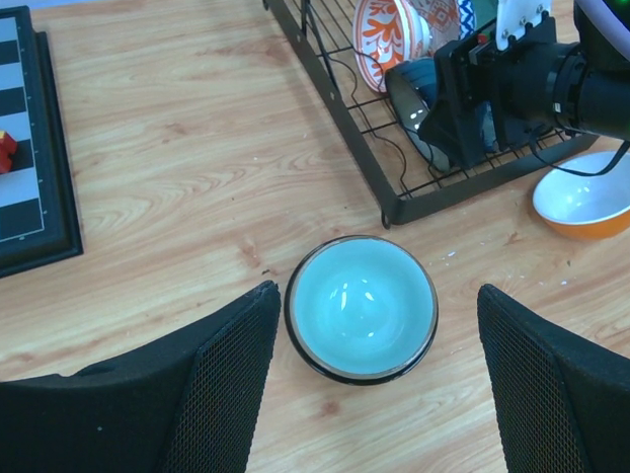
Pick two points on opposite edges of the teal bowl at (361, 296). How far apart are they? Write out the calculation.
Physical span ≈ 12.4 cm
Edge pixels: (361, 236), (361, 384)
Span in the image = 384 - 236 = 148 px
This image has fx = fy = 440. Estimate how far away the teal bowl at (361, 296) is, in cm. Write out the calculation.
Distance from the camera = focal length × physical span / span in the image = 440 × 12.4 / 148 = 36.9 cm
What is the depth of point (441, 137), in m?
0.385
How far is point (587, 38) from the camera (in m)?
0.246
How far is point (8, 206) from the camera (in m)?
0.398
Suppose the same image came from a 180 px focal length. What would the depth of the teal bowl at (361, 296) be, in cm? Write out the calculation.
Distance from the camera = focal length × physical span / span in the image = 180 × 12.4 / 148 = 15.1 cm
